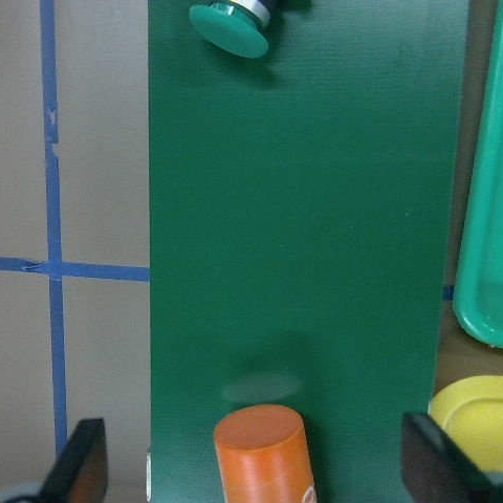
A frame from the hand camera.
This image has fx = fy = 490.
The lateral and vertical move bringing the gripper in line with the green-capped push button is 0.7 cm to the left and 15.2 cm up.
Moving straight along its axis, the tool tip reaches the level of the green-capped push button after 7.8 cm.
